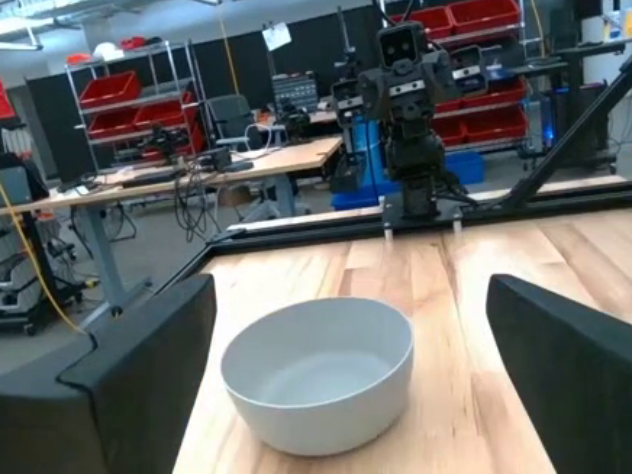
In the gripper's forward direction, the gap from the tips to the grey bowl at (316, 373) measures 27.1cm.
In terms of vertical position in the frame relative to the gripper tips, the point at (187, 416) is further down.
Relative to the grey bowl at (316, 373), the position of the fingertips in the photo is higher.
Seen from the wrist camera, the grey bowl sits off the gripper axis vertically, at 23.5cm down.
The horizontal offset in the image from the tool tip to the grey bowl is 0.7cm left.
